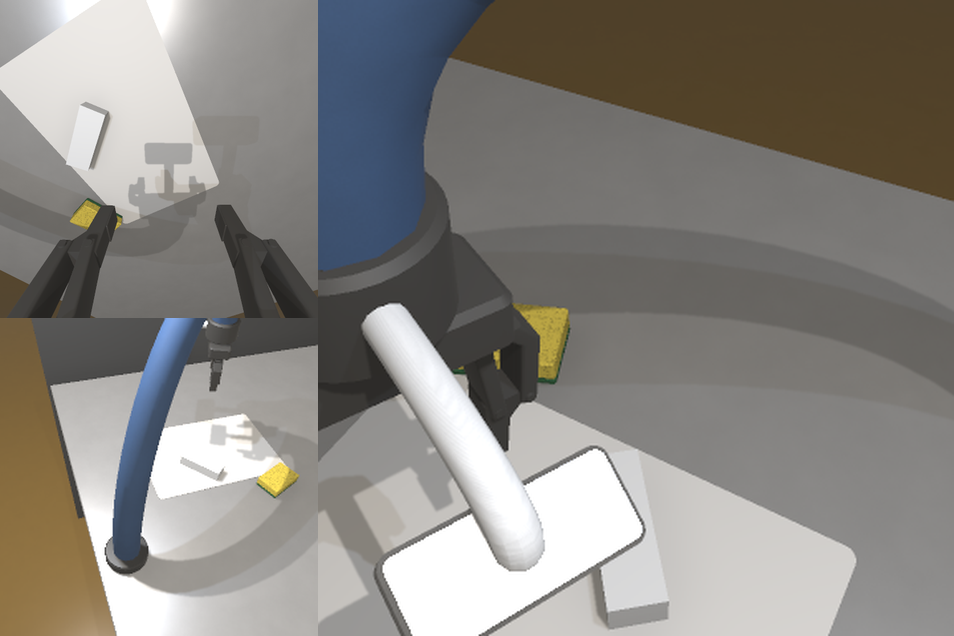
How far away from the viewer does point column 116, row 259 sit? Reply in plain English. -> That's 47.4 centimeters.
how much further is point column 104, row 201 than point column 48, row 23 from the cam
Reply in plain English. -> Looks like 14.8 centimeters.
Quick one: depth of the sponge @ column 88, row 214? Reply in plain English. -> The camera is 34.9 centimeters from the sponge @ column 88, row 214.
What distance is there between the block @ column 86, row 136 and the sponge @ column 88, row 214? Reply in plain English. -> Around 17.6 centimeters, point to point.
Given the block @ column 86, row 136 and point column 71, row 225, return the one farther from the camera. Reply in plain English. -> It would be point column 71, row 225.
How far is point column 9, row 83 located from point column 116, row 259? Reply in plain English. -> About 46.9 centimeters, straight-line.
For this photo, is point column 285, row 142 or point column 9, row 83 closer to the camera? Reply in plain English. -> Point column 9, row 83 is nearer.
